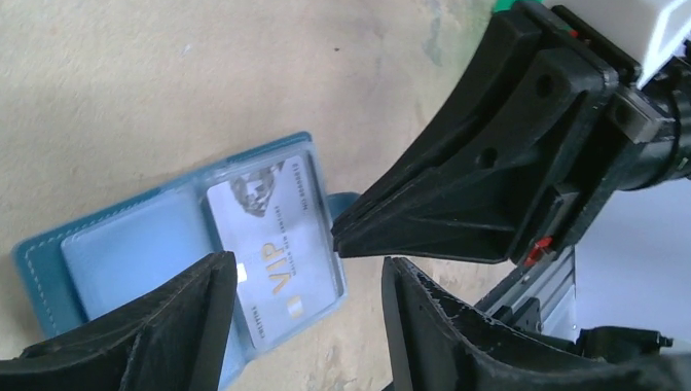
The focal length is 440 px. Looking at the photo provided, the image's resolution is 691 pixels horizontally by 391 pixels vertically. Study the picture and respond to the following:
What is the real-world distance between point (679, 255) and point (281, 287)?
65.0 cm

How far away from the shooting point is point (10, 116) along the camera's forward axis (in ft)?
0.487

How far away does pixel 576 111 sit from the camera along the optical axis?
153 mm

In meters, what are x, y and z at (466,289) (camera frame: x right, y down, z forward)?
(0.117, 0.092, 0.437)

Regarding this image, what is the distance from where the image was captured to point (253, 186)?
0.210 metres

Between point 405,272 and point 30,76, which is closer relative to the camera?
point 405,272

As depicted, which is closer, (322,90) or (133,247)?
(133,247)

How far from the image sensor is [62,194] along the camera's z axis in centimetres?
16.2

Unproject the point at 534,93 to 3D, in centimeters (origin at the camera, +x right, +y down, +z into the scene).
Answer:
(6.6, -3.6, 15.7)

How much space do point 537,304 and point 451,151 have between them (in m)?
0.454

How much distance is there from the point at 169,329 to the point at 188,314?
0.44 inches

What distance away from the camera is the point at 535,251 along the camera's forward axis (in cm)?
20.4

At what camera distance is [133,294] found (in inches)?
6.48

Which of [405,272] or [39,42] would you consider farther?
[39,42]

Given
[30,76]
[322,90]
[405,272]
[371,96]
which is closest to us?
[405,272]

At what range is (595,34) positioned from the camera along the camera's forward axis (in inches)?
6.34

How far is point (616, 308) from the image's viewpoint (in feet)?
2.308

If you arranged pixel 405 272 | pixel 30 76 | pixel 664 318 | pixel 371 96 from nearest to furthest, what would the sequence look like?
pixel 405 272 < pixel 30 76 < pixel 371 96 < pixel 664 318

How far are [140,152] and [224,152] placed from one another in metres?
0.043

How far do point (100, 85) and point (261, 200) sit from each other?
84mm

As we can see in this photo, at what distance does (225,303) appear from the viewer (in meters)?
0.131

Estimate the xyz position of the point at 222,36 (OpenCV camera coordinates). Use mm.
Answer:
(-60, -78, 214)

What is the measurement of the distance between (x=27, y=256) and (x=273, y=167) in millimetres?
108
